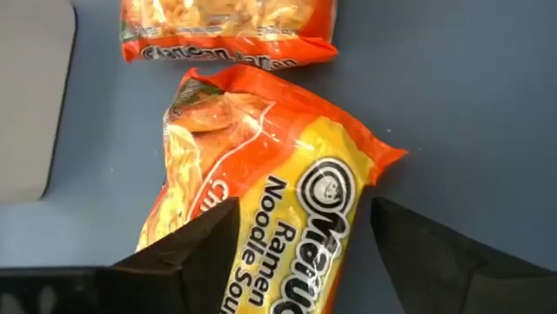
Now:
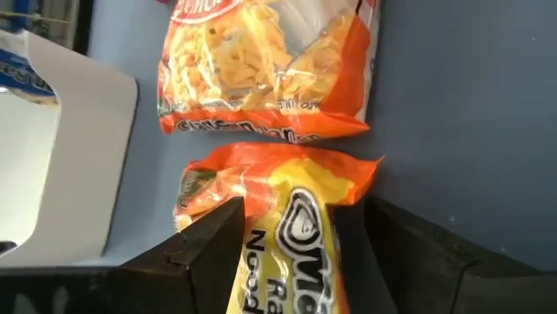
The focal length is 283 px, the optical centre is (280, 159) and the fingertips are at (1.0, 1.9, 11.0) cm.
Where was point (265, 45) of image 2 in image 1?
out of view
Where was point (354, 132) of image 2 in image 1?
[325, 57]
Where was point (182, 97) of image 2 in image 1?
[152, 21]
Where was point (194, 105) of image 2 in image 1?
[167, 30]
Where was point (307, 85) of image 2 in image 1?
[288, 14]
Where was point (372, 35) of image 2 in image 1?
out of view
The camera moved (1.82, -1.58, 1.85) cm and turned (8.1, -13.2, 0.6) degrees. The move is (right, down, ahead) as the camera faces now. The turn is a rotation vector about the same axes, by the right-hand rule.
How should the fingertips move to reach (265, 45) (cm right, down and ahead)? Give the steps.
In image 1: out of view, so can't triangulate
Depth by eye ≈ 9.9 cm
Right of the camera = (x - centre x) * depth / focal length = (265 - 280) * 9.9 / 283 = -0.5 cm
Down from the camera = (y - centre y) * depth / focal length = (45 - 159) * 9.9 / 283 = -4.0 cm
From the fingertips = (right, down, depth) - fingertips = (-0.5, -4.0, 9.9) - (1.0, 1.9, 11.0) = (-1.5, -5.9, -1.1) cm
Between the fingers? no
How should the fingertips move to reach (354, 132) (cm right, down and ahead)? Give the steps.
In image 1: (325, 57)
Lens distortion: small
Without the rotation = (325, 57) rotated by (-8.1, 13.2, -0.6) degrees = (391, 95)
Shift in x = 391 - 354 = 37 px
Pixels from centre = 391 - 280 = 111 px
Depth = (focal length * move right - pixels from centre * move ahead) / shift = (283 * 1.82 - 111 * 1.85) / 37 = (515.06 - 205.35) / 37 = 309.71 / 37 = 8.4 cm
Right of the camera = (x - centre x) * depth / focal length = (354 - 280) * 8.4 / 283 = 2.2 cm
Down from the camera = (y - centre y) * depth / focal length = (132 - 159) * 8.4 / 283 = -0.8 cm
From the fingertips = (right, down, depth) - fingertips = (2.2, -0.8, 8.4) - (1.0, 1.9, 11.0) = (1.2, -2.7, -2.6) cm
Between the fingers? no
